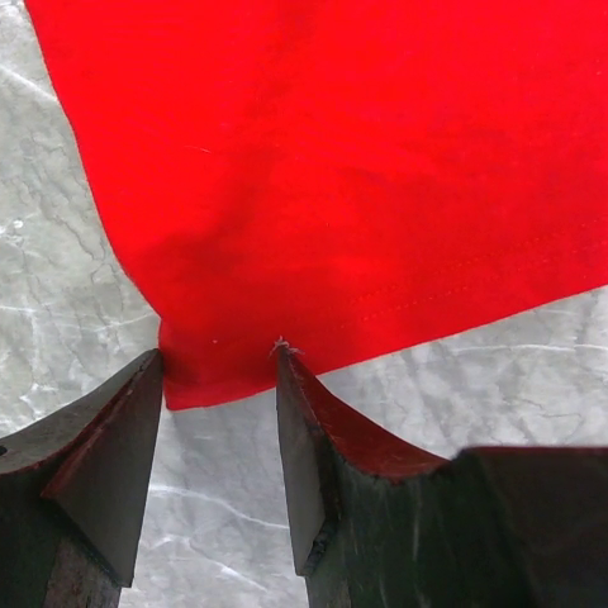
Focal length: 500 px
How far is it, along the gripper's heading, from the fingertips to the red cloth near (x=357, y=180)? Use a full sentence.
Along where the gripper points, the separation between its tips and the red cloth near (x=357, y=180) is 1.0 inches.

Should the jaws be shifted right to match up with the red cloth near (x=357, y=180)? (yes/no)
Yes

